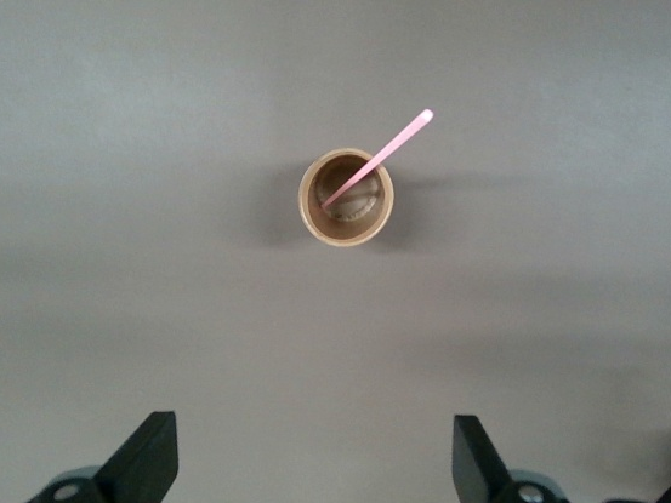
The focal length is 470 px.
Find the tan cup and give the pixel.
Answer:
(345, 198)

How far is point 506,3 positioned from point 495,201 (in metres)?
0.205

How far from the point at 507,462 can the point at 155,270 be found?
48.3 cm

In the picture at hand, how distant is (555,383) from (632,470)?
15.9 cm

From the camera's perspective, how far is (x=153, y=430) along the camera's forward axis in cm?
13.7

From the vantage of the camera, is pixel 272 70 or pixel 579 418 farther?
pixel 579 418

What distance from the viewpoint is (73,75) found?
1.660ft

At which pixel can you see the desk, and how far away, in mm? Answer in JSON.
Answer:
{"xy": [142, 107], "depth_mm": 509}

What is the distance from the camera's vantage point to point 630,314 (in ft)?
1.742

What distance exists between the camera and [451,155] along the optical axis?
50.6 cm

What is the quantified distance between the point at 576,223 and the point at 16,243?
63.4cm

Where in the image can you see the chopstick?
(377, 156)

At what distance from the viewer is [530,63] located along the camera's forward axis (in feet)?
1.596

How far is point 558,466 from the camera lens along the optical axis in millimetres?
568

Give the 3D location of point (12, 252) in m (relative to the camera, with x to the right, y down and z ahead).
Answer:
(-0.368, 0.002, 0.543)

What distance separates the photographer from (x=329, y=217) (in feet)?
1.622

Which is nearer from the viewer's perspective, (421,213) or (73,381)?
(421,213)

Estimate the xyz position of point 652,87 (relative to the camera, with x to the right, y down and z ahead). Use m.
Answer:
(0.338, -0.175, 0.486)

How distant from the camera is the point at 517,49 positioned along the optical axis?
1.590 feet

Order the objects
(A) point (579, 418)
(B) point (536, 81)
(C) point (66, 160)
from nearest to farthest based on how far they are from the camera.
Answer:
(B) point (536, 81)
(C) point (66, 160)
(A) point (579, 418)
